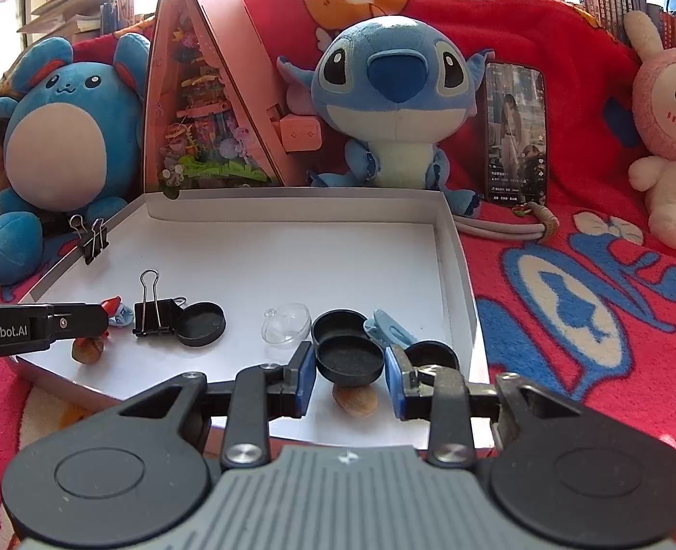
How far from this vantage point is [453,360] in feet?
0.558

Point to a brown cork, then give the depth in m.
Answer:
[355,401], 0.162 m

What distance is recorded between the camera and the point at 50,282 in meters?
0.218

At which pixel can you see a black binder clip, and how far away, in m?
(155, 312), 0.205 m

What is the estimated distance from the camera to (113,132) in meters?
0.302

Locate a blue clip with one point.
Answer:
[390,331]

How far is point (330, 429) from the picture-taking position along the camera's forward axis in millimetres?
160

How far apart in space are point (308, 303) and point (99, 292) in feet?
0.578

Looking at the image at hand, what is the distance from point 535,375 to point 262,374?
15.9cm

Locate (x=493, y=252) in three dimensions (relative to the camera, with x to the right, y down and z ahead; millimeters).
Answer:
(128, -18, 274)

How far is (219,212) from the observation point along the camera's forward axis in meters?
0.328

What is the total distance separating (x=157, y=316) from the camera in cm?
20.3

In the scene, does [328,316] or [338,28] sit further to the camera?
[338,28]

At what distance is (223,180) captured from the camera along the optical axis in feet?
1.097

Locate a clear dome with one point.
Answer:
(286, 323)

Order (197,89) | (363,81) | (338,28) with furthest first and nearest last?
(338,28)
(197,89)
(363,81)

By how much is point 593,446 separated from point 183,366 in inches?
7.87

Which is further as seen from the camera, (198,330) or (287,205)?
(287,205)

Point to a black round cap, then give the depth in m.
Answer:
(350, 360), 0.160 m

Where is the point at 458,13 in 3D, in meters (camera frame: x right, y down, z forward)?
(0.136, -0.300, 0.313)

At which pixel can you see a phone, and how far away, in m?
[517,132], 0.333 m

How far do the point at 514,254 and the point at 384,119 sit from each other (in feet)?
0.508

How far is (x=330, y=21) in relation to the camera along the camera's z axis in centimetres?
32.3
